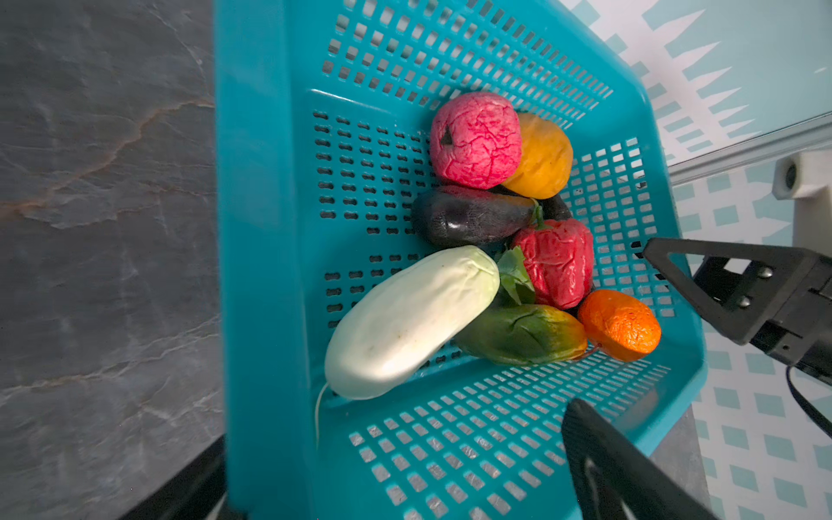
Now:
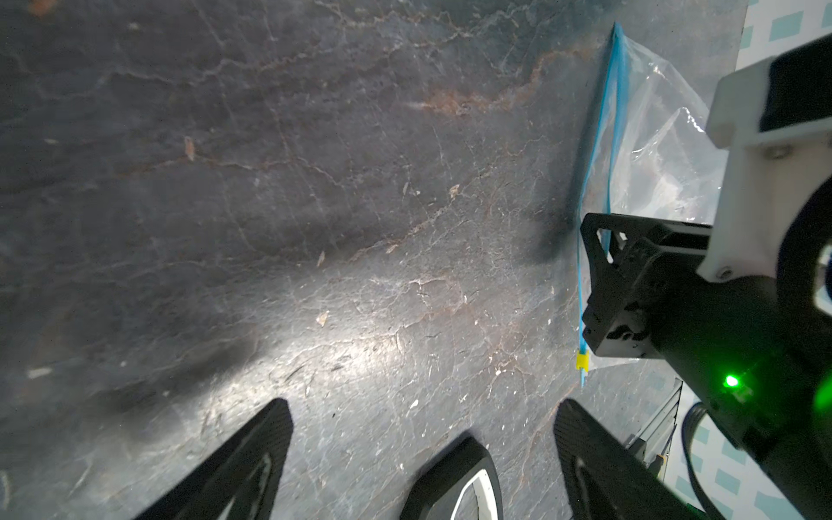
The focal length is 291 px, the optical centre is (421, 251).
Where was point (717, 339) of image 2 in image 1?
out of view
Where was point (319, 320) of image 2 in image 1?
out of view
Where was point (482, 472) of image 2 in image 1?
out of view
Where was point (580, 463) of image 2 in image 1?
on the gripper
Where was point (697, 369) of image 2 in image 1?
moved
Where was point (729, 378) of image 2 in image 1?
out of view
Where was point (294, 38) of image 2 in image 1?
out of view
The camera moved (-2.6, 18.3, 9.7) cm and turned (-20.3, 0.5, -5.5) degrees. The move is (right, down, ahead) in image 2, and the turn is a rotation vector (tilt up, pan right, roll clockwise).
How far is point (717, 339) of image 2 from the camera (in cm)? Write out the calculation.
Match in image 1: out of view, so can't triangulate
Depth ≈ 12.7 cm
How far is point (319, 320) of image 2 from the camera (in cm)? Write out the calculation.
Match in image 1: out of view, so can't triangulate
Depth ≈ 12.3 cm
